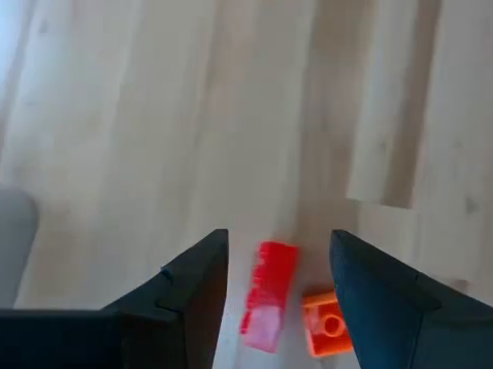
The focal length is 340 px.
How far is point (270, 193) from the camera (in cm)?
23.9
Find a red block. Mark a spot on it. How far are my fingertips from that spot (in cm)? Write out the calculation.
Where the fingertips would meet: at (285, 247), depth ≈ 11.0 cm
Red block: at (262, 325), depth ≈ 21.3 cm
Ahead = object depth - fingertip depth = 21.3 - 11.0 = 10.3 cm
Right of the fingertips ≈ -0.5 cm
Down from the fingertips ≈ 6.8 cm
Total distance = √(ahead² + right² + down²) = √(10.3² + (-0.5)² + 6.8²) = 12.4 cm
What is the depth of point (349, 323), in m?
0.092
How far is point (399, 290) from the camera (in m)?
0.068
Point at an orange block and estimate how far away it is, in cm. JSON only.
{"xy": [328, 336], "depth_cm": 21.2}
